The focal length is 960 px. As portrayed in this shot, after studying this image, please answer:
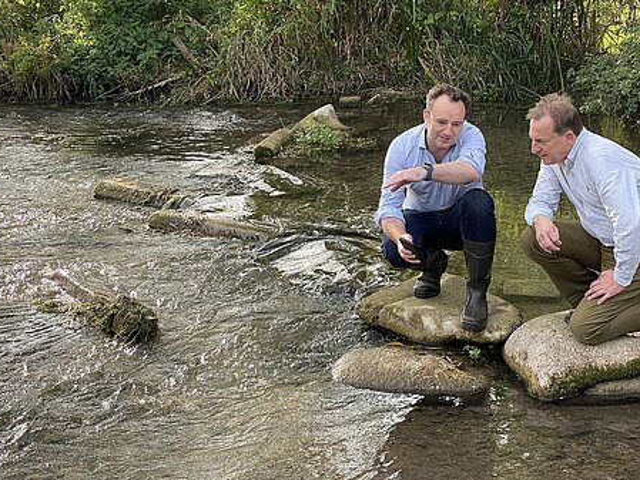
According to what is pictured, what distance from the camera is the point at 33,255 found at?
6.78 metres

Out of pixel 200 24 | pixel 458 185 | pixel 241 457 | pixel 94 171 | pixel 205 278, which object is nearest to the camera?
pixel 241 457

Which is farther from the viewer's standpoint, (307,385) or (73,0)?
(73,0)

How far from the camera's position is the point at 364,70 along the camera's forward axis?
587 inches

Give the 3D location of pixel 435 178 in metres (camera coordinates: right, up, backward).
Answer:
(0.56, 0.30, -4.66)

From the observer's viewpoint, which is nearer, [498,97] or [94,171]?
[94,171]

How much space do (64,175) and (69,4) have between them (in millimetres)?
7689

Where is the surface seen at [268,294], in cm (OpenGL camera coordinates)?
(-31, -33, -584)

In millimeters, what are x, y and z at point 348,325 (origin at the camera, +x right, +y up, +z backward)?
(159, -475, -5311)

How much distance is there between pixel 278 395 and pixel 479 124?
26.2 feet

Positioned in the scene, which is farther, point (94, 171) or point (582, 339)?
point (94, 171)

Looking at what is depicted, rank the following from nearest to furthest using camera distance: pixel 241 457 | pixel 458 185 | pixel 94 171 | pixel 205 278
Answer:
pixel 241 457, pixel 458 185, pixel 205 278, pixel 94 171

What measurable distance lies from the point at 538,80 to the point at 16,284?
9.29m

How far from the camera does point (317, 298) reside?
18.9ft

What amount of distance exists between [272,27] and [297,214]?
7386 millimetres

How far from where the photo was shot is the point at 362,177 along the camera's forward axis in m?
9.08

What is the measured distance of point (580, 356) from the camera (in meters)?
4.30

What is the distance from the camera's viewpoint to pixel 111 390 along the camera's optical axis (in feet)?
14.8

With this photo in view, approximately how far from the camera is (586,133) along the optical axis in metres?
4.26

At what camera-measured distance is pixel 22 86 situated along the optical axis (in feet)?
50.6

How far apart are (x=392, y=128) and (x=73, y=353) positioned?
7.46 meters

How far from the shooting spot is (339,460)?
3.84 m

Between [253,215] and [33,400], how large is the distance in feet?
11.5
